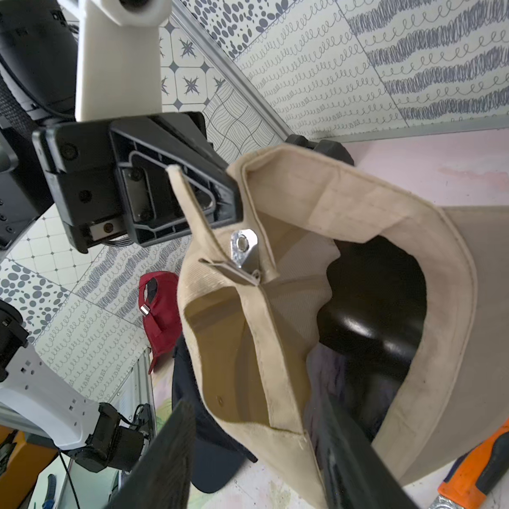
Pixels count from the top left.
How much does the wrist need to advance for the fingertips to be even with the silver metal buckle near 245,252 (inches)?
1.9 in
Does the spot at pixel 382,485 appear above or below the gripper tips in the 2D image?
below
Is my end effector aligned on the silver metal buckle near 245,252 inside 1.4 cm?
no
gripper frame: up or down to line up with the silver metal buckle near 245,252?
up
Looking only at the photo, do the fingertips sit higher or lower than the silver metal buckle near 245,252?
lower
